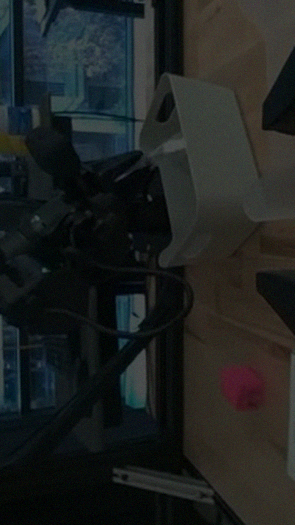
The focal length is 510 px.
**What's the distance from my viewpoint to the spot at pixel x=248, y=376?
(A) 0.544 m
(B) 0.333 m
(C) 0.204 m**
A

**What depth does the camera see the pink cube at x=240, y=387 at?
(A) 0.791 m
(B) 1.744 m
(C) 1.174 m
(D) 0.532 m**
D

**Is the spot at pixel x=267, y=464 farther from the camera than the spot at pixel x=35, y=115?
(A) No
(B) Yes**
A

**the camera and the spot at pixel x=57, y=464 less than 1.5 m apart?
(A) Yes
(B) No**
A

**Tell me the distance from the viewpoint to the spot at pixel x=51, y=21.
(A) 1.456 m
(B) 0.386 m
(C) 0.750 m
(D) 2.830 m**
D

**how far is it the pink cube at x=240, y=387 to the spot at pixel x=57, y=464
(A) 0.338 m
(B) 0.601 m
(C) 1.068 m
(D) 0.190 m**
A

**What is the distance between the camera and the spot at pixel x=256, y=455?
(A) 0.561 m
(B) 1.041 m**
A

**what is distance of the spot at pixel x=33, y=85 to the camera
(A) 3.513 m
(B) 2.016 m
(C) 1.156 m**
A

